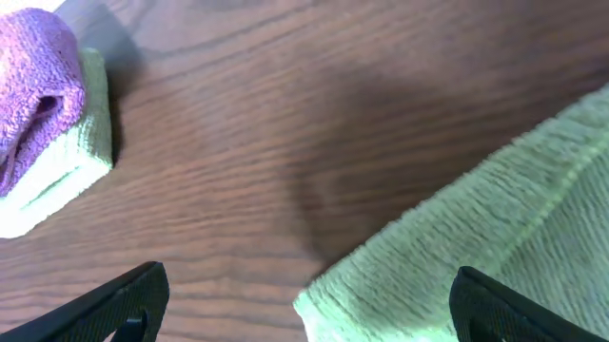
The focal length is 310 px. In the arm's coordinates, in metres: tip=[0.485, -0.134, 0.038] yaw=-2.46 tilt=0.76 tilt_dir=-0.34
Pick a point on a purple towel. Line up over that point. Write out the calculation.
Purple towel: pixel (41, 76)
Spot straight below the gripper: (342, 268)
Error right in the picture ~ -0.167 m
Error up in the picture ~ 0.101 m
Picture right, in the arm's axes = (cos(yaw), sin(yaw)) = (cos(-2.46), sin(-2.46)) = (-0.777, -0.630)
Picture up, in the arm's axes = (-sin(yaw), cos(yaw)) = (0.630, -0.777)
Move = error right * picture right + error up * picture up = -0.167 * (-0.777, -0.630) + 0.101 * (0.630, -0.777) = (0.193, 0.027) m
Goal = tip + move = (0.485, -0.134) + (0.193, 0.027) = (0.678, -0.107) m
Length of the move = sqrt(0.193**2 + 0.027**2) = 0.195 m
Lined up already (within 0.02 m)? 0.195 >= 0.02, so no
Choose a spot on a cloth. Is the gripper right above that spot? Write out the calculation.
Cloth: pixel (72, 162)
Spot straight below the gripper: (342, 268)
Error right in the picture ~ -0.187 m
Error up in the picture ~ 0.057 m
Picture right, in the arm's axes = (cos(yaw), sin(yaw)) = (cos(-2.46), sin(-2.46)) = (-0.777, -0.630)
Picture up, in the arm's axes = (-sin(yaw), cos(yaw)) = (0.630, -0.777)
Move = error right * picture right + error up * picture up = -0.187 * (-0.777, -0.630) + 0.057 * (0.630, -0.777) = (0.181, 0.074) m
Goal = tip + move = (0.485, -0.134) + (0.181, 0.074) = (0.666, -0.060) m
Length of the move = sqrt(0.181**2 + 0.074**2) = 0.196 m
Lined up (within 0.02 m)? 0.196 >= 0.02, so no
